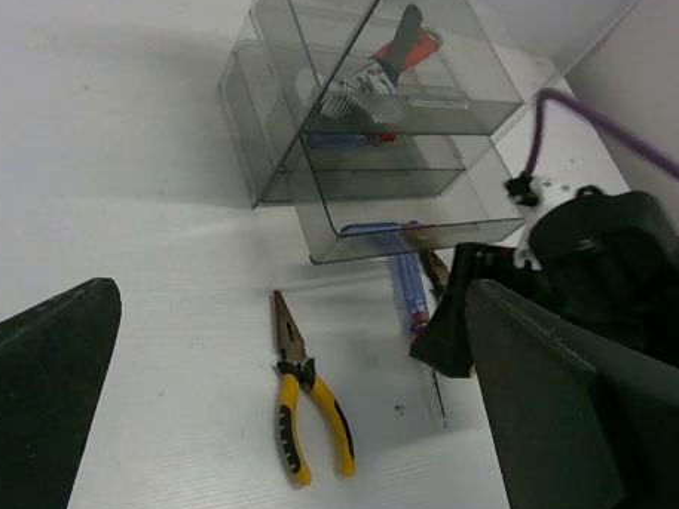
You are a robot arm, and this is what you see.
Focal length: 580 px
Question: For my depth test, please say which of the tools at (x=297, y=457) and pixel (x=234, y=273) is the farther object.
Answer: Pixel (x=234, y=273)

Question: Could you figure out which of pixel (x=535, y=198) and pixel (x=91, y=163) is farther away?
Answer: Pixel (x=91, y=163)

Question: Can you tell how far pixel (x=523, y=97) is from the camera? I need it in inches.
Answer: 23.5 inches

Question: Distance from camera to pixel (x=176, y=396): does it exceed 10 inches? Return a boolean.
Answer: True

